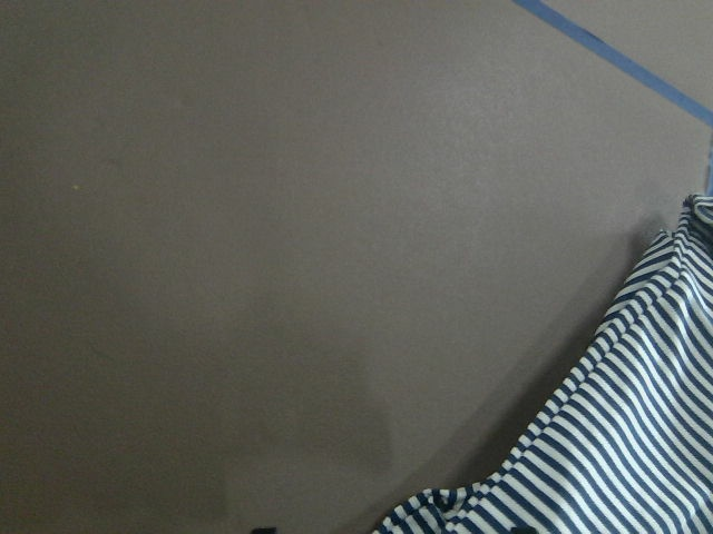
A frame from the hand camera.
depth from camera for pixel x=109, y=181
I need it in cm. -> 18.2
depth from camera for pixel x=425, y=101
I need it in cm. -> 23.2
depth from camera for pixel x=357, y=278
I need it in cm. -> 20.7
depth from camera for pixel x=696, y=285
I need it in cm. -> 25.3
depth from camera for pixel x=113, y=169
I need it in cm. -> 18.3
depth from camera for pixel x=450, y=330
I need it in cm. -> 21.7
